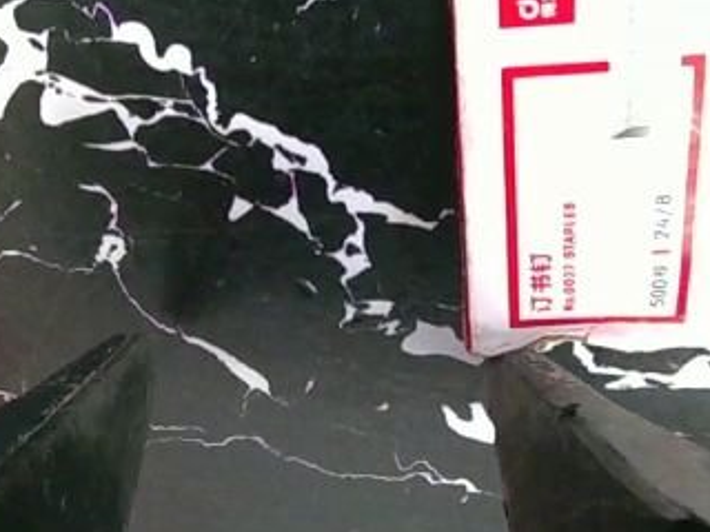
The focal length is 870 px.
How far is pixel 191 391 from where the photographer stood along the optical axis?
0.165m

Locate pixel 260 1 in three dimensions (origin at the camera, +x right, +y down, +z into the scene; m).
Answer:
(-0.014, -0.040, 0.129)

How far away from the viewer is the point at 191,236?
14.9cm

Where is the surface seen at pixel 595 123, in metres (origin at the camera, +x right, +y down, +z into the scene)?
(0.033, -0.020, 0.121)

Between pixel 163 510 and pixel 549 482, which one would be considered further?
pixel 163 510

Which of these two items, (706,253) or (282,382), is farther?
(282,382)

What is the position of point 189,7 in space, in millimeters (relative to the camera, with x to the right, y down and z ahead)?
(-25, -40, 131)

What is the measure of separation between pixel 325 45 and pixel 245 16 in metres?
0.013

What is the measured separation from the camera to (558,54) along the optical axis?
0.383 feet

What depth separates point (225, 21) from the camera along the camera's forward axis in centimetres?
13.1

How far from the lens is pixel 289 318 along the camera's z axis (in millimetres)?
155

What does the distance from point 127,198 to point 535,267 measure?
6.9 centimetres

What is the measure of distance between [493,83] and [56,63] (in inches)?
2.77

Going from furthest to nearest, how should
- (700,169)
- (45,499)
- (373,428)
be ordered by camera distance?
(373,428), (700,169), (45,499)

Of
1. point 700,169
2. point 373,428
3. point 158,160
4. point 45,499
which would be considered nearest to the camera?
point 45,499

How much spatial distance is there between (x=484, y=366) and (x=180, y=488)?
69 mm

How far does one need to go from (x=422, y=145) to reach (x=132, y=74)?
48 mm

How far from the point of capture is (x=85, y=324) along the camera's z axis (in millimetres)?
161

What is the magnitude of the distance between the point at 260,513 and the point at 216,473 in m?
0.013

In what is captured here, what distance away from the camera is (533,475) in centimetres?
12.4

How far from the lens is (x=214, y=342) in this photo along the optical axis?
159 mm

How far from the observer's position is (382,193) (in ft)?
0.465

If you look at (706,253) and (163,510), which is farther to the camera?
(163,510)
